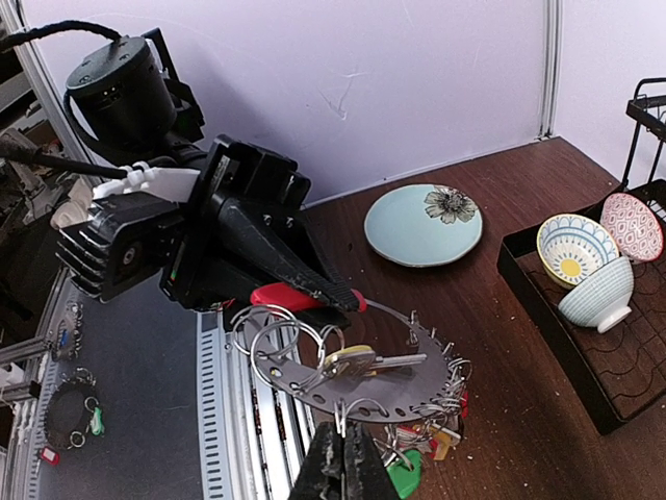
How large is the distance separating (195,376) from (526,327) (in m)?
0.462

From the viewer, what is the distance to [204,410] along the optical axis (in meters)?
0.414

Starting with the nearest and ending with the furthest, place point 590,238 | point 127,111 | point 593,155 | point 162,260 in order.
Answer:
point 162,260, point 127,111, point 590,238, point 593,155

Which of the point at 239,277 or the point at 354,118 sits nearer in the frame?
the point at 239,277

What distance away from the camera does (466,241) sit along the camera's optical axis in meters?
0.524

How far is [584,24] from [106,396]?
3.677ft

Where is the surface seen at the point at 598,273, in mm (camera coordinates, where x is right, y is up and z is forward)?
(290, -30, 317)

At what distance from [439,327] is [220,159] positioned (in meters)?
0.367

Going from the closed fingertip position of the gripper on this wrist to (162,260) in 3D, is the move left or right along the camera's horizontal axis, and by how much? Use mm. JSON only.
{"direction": "left", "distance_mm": 80}

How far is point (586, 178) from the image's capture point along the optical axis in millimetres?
589

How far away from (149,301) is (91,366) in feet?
0.544

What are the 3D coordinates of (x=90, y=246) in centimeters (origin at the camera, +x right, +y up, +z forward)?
(-8.5, 0.0, 10.1)

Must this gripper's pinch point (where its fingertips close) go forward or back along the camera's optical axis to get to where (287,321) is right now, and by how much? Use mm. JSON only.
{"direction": "forward", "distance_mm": 48}

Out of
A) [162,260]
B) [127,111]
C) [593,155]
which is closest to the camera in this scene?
[162,260]

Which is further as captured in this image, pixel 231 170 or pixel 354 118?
pixel 354 118

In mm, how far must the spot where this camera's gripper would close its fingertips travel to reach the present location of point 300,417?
343

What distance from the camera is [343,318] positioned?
0.172m

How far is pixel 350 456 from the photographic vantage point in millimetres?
73

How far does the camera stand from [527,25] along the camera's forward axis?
22.98 inches

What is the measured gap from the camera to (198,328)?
20.35 inches

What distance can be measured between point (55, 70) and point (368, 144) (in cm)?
64.2

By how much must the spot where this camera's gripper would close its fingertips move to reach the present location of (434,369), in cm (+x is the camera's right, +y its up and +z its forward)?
(4.3, -0.2, 6.2)

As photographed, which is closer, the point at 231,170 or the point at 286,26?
the point at 231,170

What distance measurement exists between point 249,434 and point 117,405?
23.6 centimetres

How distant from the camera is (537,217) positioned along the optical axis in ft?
1.785

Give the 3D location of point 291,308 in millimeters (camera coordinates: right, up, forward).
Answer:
(-20, -27, 153)

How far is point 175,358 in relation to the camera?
48.1cm
